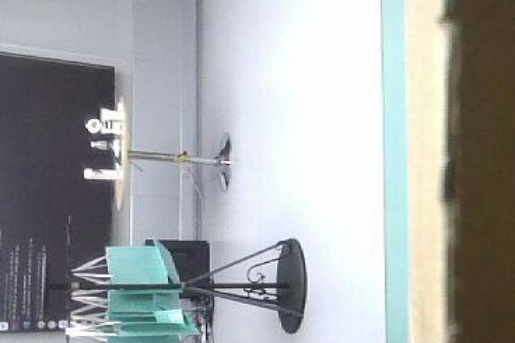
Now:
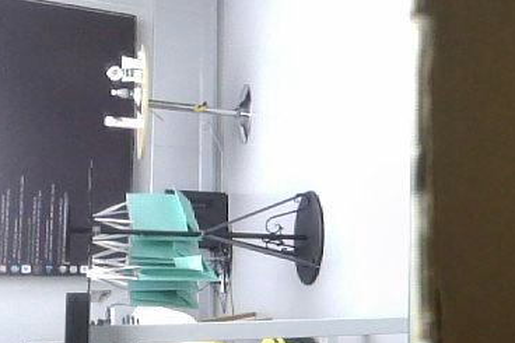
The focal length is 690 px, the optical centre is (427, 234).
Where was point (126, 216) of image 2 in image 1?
[105, 270]
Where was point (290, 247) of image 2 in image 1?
[272, 295]
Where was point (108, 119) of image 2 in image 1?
[87, 172]
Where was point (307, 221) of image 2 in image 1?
[289, 269]
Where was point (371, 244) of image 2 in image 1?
[354, 291]
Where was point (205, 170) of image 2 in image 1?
[185, 219]
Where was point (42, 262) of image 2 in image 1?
[20, 318]
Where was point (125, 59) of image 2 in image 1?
[104, 111]
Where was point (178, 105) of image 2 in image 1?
[158, 155]
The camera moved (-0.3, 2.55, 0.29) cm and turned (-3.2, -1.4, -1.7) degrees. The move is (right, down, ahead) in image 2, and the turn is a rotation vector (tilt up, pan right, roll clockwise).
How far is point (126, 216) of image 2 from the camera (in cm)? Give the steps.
In image 1: (105, 270)
Lens distortion: small
Without the rotation = (105, 270) rotated by (3.2, 1.4, 1.7) degrees = (125, 222)
Shift in y = 222 − 216 = 6 px, too small to triangulate
Estimated depth ≈ 344.4 cm
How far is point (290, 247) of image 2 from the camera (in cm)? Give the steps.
In image 1: (272, 295)
Lens distortion: small
Without the rotation = (272, 295) rotated by (3.2, 1.4, 1.7) degrees = (289, 252)
Shift in y = 252 − 247 = 5 px, too small to triangulate
Estimated depth ≈ 358.8 cm
